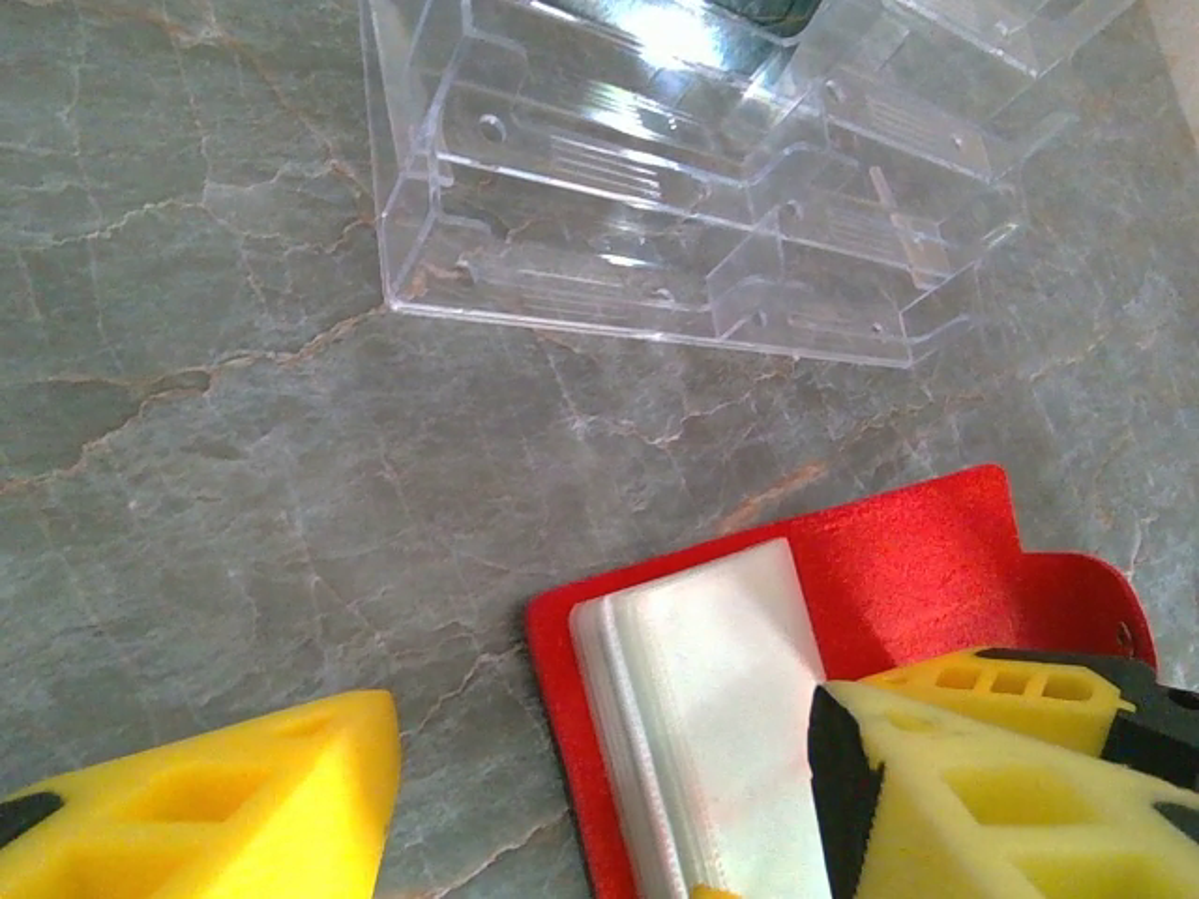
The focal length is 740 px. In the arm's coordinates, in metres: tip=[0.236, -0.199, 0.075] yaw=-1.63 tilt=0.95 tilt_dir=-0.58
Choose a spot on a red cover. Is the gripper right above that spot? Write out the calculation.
Red cover: at (918, 572)
Where the gripper would land: (412, 718)
Error right in the picture ≈ 0.147 m
Error up in the picture ≈ 0.039 m
Picture right, in the arm's axes = (cos(yaw), sin(yaw)) = (cos(-1.63), sin(-1.63)) = (-0.059, -0.998)
Picture up, in the arm's axes = (-sin(yaw), cos(yaw)) = (0.998, -0.059)
Move = error right · picture right + error up · picture up = 0.147 · (-0.059, -0.998) + 0.039 · (0.998, -0.059) = (0.030, -0.149) m
Target = tip + move = (0.236, -0.199) + (0.030, -0.149) = (0.266, -0.348) m
Length of the move = √(0.030² + (-0.149)²) = 0.152 m
Lined up (within 0.02 m)? 0.152 ≥ 0.02, so no
